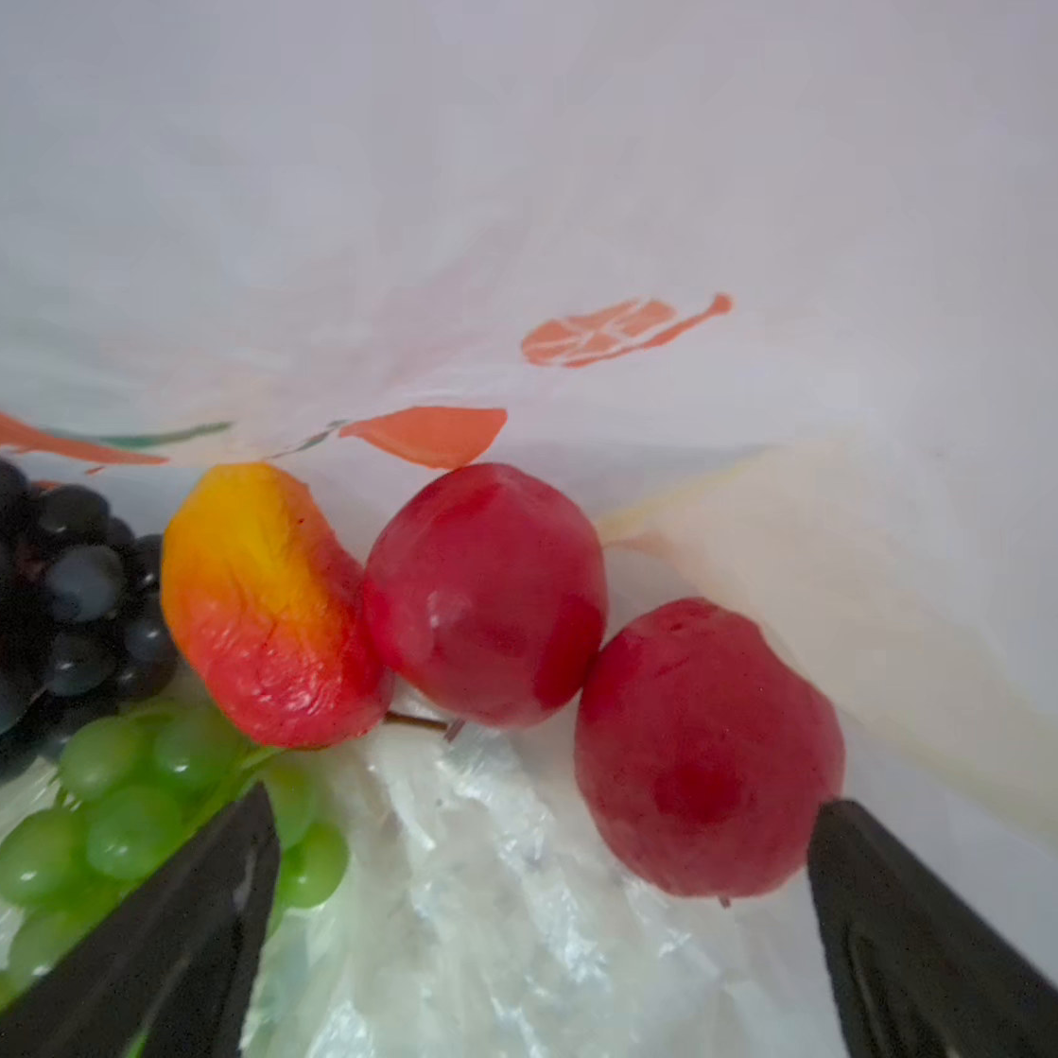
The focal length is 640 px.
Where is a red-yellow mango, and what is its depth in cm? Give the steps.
Location: (266, 610)
Edge pixels: (191, 491), (355, 736)
Apparent size = sqrt((355 - 191)^2 + (736 - 491)^2) = 295 px
Actual size ≈ 7.5 cm
Distance from the camera = focal length * actual size / apparent size = 640 * 7.5 / 295 = 16.3 cm
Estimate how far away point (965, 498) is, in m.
0.210
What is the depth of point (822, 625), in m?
0.194
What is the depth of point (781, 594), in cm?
19.8
